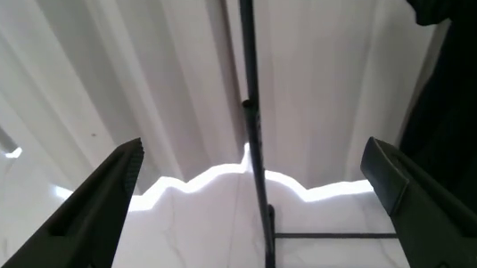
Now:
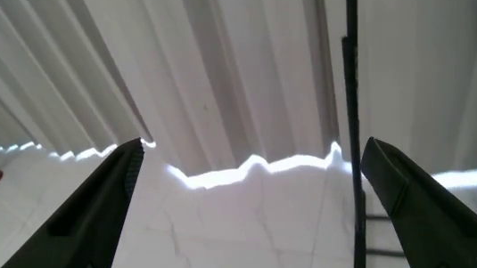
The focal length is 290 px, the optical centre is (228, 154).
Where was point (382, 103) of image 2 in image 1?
[288, 125]
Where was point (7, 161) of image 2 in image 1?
out of view
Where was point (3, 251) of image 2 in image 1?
out of view
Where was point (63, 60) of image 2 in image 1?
out of view
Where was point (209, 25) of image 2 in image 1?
[91, 38]
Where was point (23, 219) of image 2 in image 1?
out of view
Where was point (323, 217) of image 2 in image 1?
[235, 238]
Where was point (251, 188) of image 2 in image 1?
[161, 208]
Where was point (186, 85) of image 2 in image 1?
[71, 103]
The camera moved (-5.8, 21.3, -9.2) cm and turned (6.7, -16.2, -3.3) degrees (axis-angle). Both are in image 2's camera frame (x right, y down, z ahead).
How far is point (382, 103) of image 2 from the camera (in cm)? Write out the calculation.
Same point in image 1: (288, 125)
Lens distortion: small
With the camera's turn undone = (288, 125) rotated by (-6.7, 16.2, 3.3) degrees = (382, 164)
Shift in y = 164 - 103 = 61 px
Pixels from centre = 164 - 154 = 10 px
Depth = (focal length * move down - pixels from centre * move ahead) / shift = (290 * 21.3 - 10 * (-9.2)) / 61 = (6177 - (-92)) / 61 = 6269 / 61 = 102.8 cm
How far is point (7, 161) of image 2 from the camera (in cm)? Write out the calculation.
Same point in image 1: out of view, so can't triangulate
Estimated depth ~ 231.7 cm
